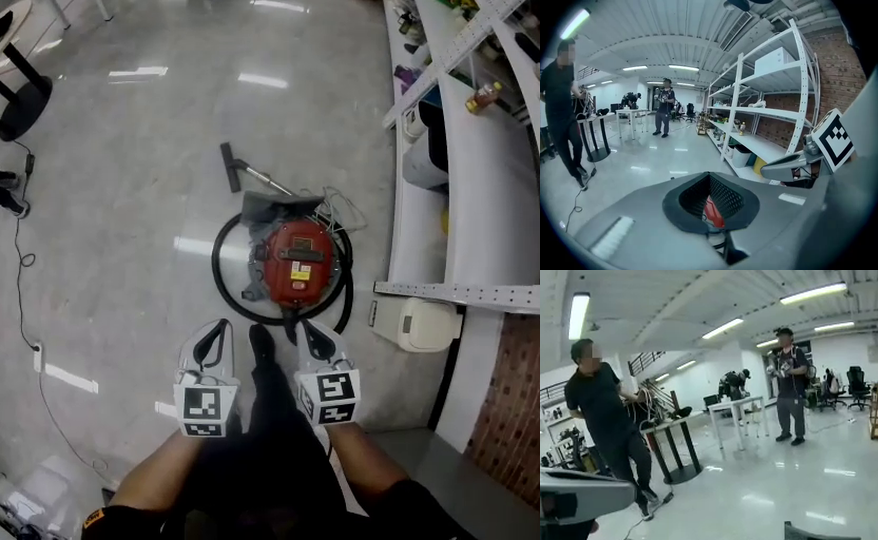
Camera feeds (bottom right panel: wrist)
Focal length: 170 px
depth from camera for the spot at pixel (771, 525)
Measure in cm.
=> ~85.0 cm
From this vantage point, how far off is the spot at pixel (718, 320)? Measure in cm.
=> ~441.5 cm
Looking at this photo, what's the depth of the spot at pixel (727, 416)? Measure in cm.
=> ~586.7 cm
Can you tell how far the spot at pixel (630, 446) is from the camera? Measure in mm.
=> ~1448 mm
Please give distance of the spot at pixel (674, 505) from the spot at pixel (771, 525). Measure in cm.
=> ~98.2 cm
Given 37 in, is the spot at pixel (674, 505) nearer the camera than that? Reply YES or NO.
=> NO
